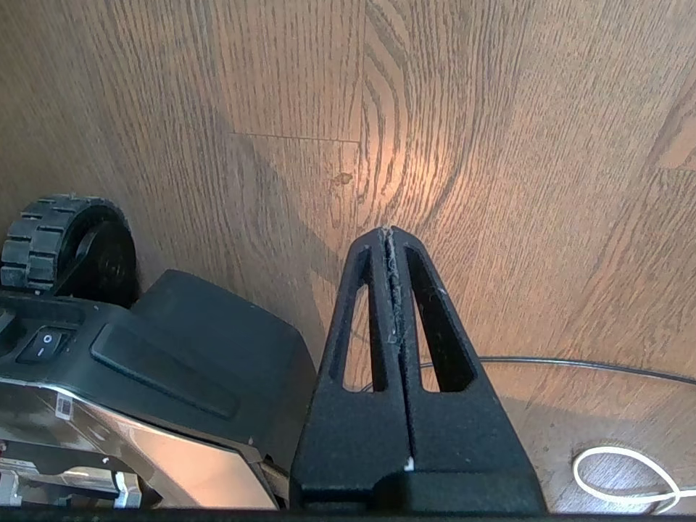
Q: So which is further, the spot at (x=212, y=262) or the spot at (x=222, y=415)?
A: spot at (x=212, y=262)
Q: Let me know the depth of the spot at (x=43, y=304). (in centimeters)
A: 35.0
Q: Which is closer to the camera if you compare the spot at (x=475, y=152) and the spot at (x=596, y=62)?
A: spot at (x=596, y=62)
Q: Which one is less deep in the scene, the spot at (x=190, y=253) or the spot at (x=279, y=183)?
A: spot at (x=279, y=183)
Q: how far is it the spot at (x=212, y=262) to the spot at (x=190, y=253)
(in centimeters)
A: 2.6
